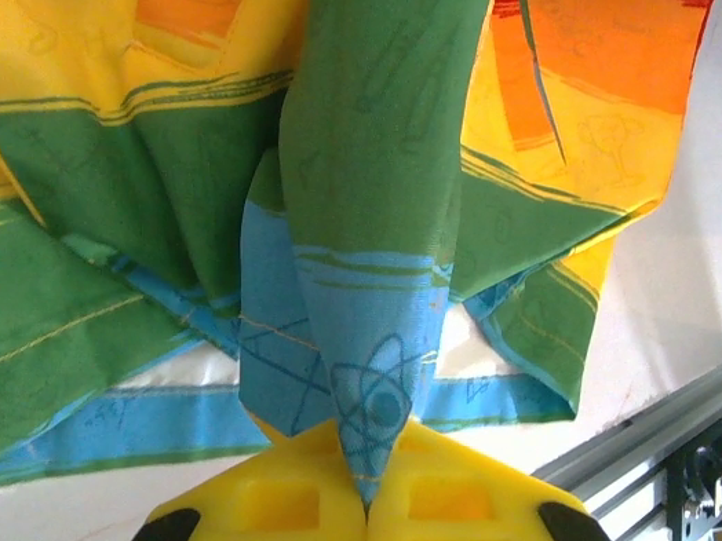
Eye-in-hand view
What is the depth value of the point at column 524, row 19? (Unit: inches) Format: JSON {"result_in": 9.0}
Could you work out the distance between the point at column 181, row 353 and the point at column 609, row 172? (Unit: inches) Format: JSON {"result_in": 8.1}
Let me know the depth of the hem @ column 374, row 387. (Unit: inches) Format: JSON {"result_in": 2.8}
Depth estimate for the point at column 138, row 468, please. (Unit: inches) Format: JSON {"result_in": 6.4}
